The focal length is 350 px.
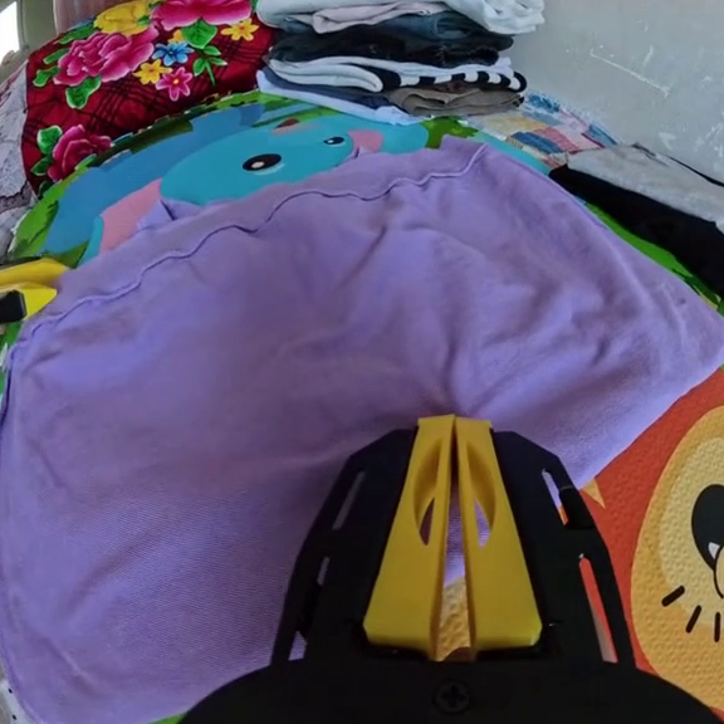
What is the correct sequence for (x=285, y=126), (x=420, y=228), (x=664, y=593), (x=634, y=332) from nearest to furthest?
(x=664, y=593) → (x=634, y=332) → (x=420, y=228) → (x=285, y=126)

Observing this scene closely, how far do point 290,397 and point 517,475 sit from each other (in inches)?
5.23

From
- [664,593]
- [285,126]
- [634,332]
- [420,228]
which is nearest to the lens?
[664,593]

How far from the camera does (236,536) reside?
0.149 metres

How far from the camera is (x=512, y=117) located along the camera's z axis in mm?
517

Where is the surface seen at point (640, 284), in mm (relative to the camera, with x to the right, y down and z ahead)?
(197, -66, 204)

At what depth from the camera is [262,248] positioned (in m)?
0.258

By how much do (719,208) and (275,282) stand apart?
46.4 cm

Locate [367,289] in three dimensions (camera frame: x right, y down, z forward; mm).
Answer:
(3, -46, 228)

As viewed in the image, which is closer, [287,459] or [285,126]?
[287,459]

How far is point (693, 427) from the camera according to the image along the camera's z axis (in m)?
0.173

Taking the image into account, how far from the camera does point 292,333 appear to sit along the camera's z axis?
214 mm

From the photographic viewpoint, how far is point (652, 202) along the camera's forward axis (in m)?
0.282

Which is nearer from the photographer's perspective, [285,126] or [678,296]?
[678,296]

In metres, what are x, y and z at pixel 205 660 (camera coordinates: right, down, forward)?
(-0.081, 0.125, 0.118)

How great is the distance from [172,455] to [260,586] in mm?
83

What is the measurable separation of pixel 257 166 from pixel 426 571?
455 millimetres

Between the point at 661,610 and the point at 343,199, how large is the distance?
1.213 ft

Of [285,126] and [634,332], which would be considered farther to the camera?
[285,126]

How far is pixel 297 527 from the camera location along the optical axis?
15.0cm

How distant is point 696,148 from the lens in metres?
0.374

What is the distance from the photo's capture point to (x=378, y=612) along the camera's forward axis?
0.185 ft

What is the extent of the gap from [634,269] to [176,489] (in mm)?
335
